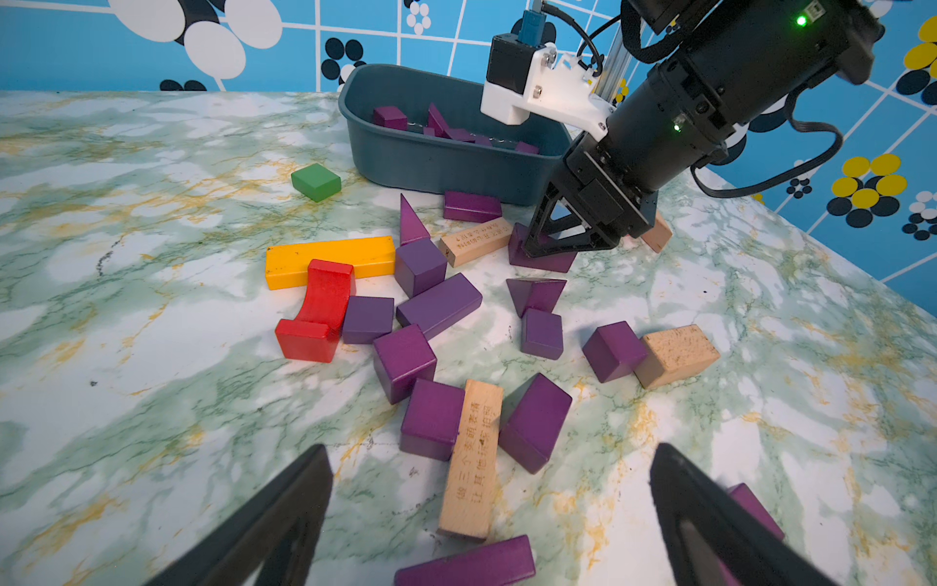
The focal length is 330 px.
### hey, could you tell me where the yellow bar is compared to the gripper's fingertips? i'd like x, y, z in m, with the camera's axes being x right, y up, z backward.
(-0.120, 0.066, -0.158)

### How far and in which direction is the red arch from the gripper's fingertips? Give it as x, y, z in m using camera axes x right, y up, z backward.
(-0.108, 0.032, -0.128)

